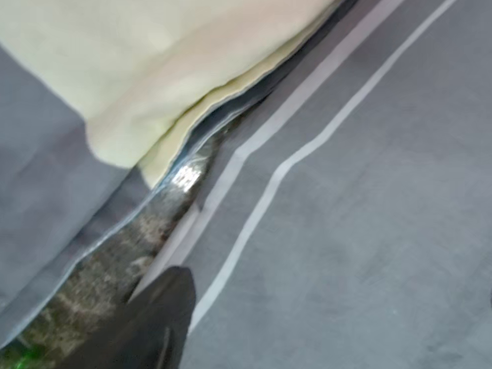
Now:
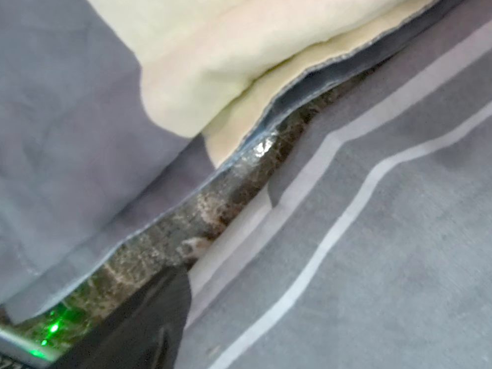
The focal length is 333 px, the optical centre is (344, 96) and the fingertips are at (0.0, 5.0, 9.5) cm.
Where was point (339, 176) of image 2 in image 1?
[248, 180]
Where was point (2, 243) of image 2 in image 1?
out of view
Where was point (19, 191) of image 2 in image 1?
out of view
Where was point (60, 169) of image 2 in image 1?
[23, 208]
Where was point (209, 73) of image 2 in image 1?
[139, 117]
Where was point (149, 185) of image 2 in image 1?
[98, 211]
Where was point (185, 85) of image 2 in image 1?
[121, 129]
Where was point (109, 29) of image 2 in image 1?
[58, 98]
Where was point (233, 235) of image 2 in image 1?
[171, 242]
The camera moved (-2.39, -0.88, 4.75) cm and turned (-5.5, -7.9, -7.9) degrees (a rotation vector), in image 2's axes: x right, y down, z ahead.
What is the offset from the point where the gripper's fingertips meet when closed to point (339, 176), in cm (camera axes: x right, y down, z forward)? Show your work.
Same point in image 1: (248, 180)
Lens distortion: small
Corrected for the turn = (248, 180) rotated by (5.5, 7.9, 7.9) degrees = (289, 135)
Disparity in x = 289 - 339 = -50 px
Pixels from centre = 289 - 344 = -55 px
Depth = (focal length × move right - pixels from centre × move ahead) / disparity = (333 × (-2.39) - (-55) × 4.75) / (-50) = (-795.87 - (-261.25)) / (-50) = -534.62 / (-50) = 10.7 cm
Right of the camera ≈ -0.1 cm
Down from the camera ≈ 2.4 cm
From the fingertips = (right, down, depth) - fingertips = (-0.1, 2.4, 10.7) - (0.0, 5.0, 9.5) = (-0.1, -2.6, 1.2) cm
Between the fingers? no
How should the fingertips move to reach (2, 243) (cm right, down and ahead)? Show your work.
Same point in image 1: out of view, so can't triangulate
Depth ≈ 10.2 cm
Right of the camera ≈ -10.5 cm
Down from the camera ≈ 4.2 cm
From the fingertips = (right, down, depth) - fingertips = (-10.5, 4.2, 10.2) - (0.0, 5.0, 9.5) = (-10.5, -0.8, 0.7) cm
Between the fingers? no
